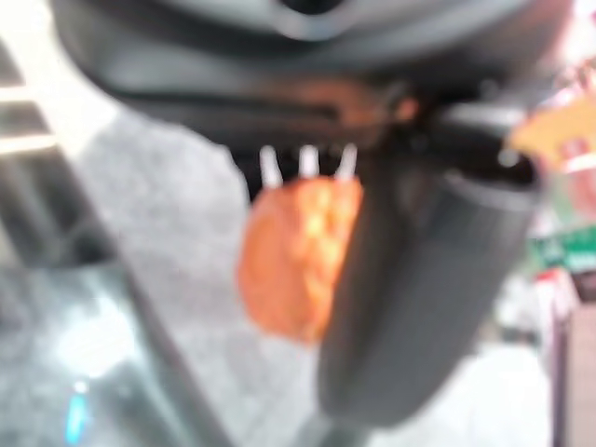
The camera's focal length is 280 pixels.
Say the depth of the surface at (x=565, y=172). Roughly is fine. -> About 27 centimeters.
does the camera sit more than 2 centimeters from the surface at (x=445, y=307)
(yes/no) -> Yes.
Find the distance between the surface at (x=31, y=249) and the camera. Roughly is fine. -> About 11 centimeters.
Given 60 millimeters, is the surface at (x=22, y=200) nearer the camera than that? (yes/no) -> No.
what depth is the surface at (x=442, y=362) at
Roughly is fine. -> About 6 centimeters.
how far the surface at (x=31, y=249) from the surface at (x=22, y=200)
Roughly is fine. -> About 2 centimeters.
